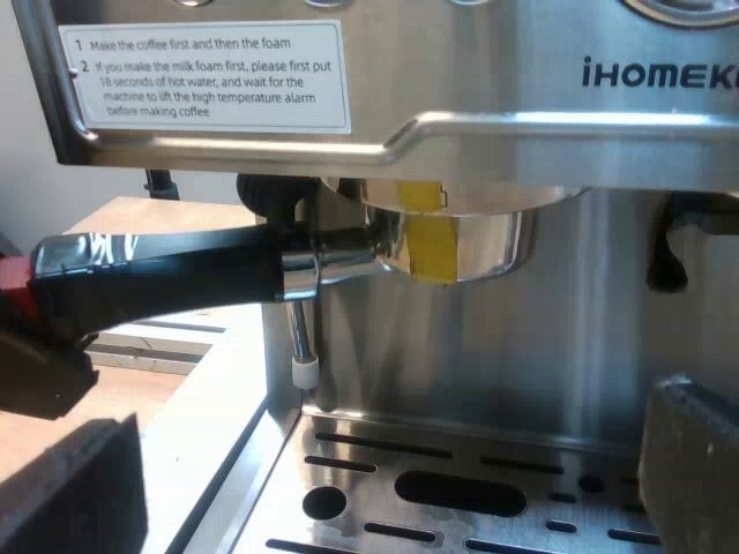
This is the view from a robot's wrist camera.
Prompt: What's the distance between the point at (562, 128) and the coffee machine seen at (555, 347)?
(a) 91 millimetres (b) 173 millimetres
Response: (b) 173 millimetres

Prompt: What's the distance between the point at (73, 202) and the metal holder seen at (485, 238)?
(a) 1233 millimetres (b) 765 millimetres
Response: (a) 1233 millimetres

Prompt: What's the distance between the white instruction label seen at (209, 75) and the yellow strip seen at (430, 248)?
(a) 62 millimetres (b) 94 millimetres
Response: (b) 94 millimetres

